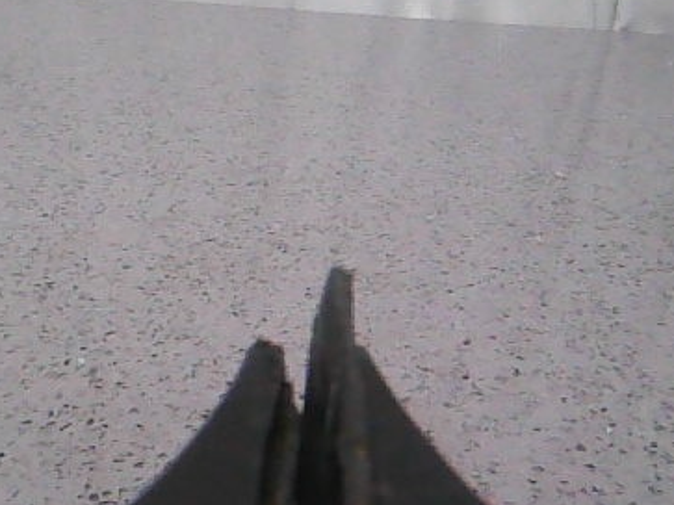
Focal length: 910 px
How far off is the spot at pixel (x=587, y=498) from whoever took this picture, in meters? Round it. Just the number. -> 0.24
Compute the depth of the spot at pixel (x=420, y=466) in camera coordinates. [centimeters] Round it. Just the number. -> 9
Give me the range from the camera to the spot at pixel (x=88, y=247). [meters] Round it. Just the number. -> 0.34
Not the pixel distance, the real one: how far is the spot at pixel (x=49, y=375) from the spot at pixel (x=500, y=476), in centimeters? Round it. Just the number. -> 13
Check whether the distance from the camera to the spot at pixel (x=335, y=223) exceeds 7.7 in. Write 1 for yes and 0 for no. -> 1
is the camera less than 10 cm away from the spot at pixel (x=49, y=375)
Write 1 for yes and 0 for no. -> 0
